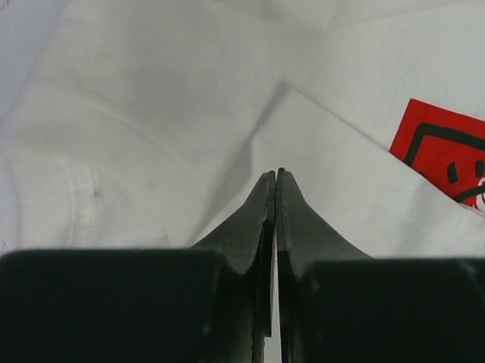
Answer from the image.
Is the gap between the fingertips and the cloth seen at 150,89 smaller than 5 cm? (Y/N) N
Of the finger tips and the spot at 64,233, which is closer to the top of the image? the finger tips
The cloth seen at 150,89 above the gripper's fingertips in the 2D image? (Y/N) Y
